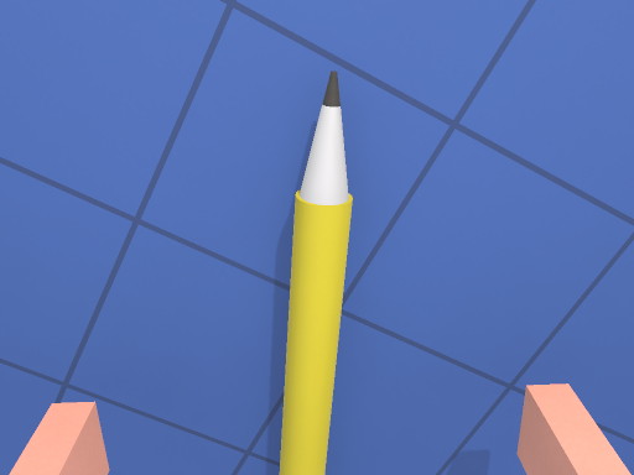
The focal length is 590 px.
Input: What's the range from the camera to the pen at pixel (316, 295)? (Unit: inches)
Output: I'd estimate 4.3in.
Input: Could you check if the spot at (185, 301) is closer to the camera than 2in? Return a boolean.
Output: false
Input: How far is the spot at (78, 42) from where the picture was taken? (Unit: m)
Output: About 0.099m from the camera.
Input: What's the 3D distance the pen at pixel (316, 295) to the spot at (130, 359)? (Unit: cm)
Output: It's about 4.6cm.
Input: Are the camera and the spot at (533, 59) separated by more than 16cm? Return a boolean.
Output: false
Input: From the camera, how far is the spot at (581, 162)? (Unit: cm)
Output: Approximately 10.9cm.
